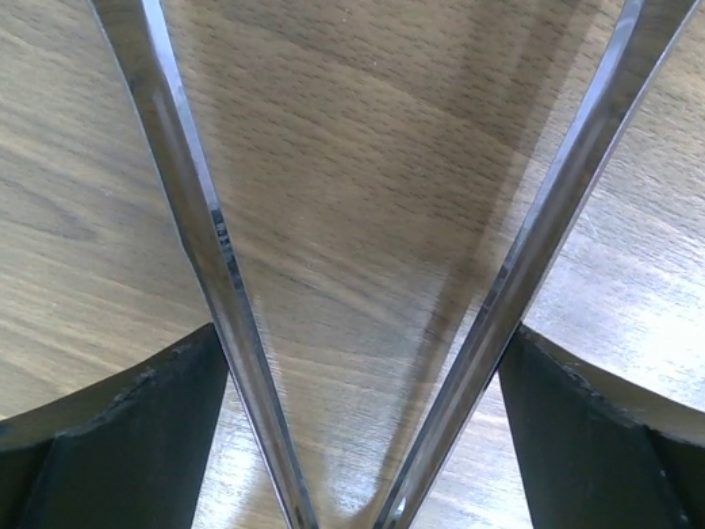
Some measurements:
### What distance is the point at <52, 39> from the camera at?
Maybe 121 mm.

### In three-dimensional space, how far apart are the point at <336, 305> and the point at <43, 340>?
They're about 90 mm apart.

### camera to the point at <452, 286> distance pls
145 mm, roughly.

